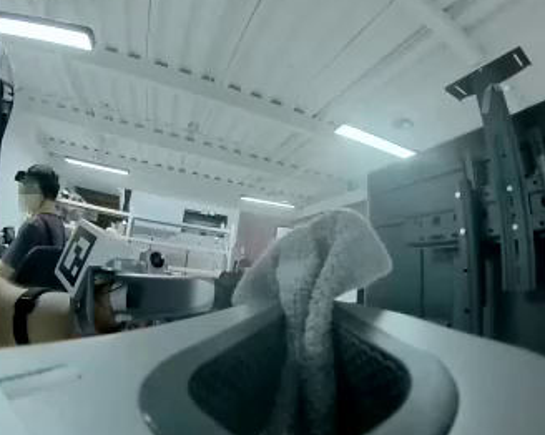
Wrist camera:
Input: Estimate the distance from the camera to the cloth at <313, 314>. (Unit: cm)
Output: 10
Input: What's the distance from my viewpoint to pixel <225, 146>, in cm?
Output: 372
Input: distance camera pixel <504, 289>
(Unit: cm)
Output: 41
Input: Please tell me the depth of pixel <190, 12> as seen from the camera. (Unit: cm)
Output: 146
Input: Which of these is closer to the viewer: pixel <356, 156> or pixel <439, 117>?
Output: pixel <439, 117>
Input: From where the camera stands, is pixel <127, 88> or pixel <348, 200> closer?
Output: pixel <127, 88>
